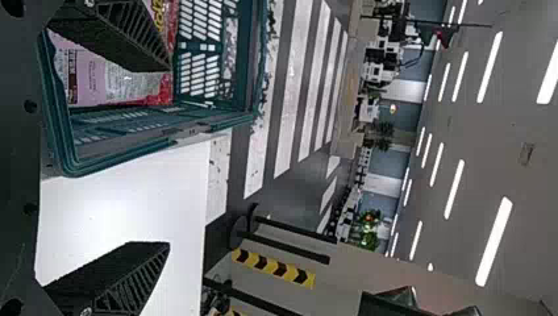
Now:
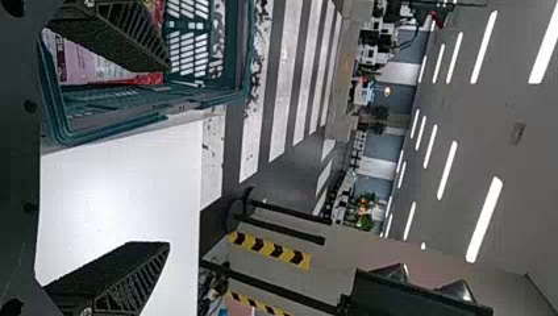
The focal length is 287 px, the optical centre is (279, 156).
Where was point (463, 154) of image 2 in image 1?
[471, 174]
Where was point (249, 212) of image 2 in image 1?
[253, 229]
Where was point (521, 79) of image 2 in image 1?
[529, 100]
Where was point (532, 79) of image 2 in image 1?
[540, 100]
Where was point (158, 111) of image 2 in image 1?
[168, 136]
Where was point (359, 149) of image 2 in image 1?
[365, 165]
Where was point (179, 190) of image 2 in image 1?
[185, 210]
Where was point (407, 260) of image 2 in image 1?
[413, 281]
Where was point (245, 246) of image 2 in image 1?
[248, 264]
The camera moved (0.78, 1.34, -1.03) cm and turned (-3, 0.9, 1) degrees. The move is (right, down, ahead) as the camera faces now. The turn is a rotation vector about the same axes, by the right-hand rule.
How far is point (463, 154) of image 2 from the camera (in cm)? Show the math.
Same point in image 1: (471, 174)
Lens distortion: small
With the camera's turn undone = (471, 174) rotated by (3, -0.9, -1) degrees = (464, 156)
Shift in y = 156 − 154 = 2 px, too small to triangulate
Depth by eye ≈ 505.9 cm
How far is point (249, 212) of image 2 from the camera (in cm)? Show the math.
Same point in image 1: (253, 229)
Lens distortion: small
With the camera's turn undone = (253, 229) rotated by (3, -0.9, -1) degrees = (250, 214)
Shift in y = 214 − 212 = 2 px, too small to triangulate
Depth by eye ≈ 304.5 cm
